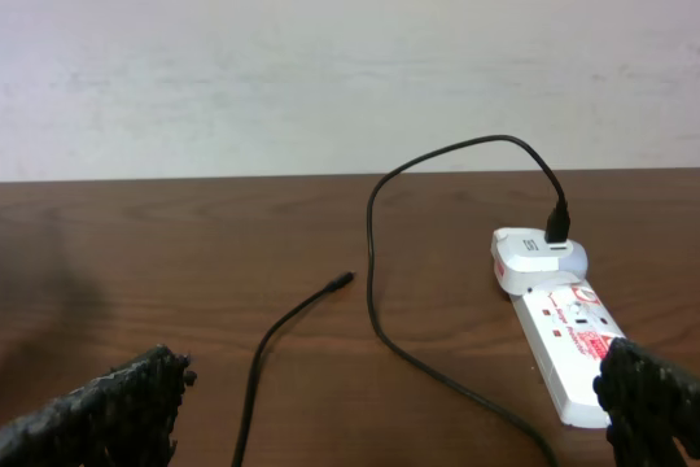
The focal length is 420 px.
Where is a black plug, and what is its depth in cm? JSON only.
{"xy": [559, 218], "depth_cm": 33.4}
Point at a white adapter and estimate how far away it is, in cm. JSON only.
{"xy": [571, 328], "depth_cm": 30.7}
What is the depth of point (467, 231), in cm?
47.2
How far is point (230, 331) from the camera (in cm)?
35.2
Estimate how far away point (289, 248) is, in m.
0.46
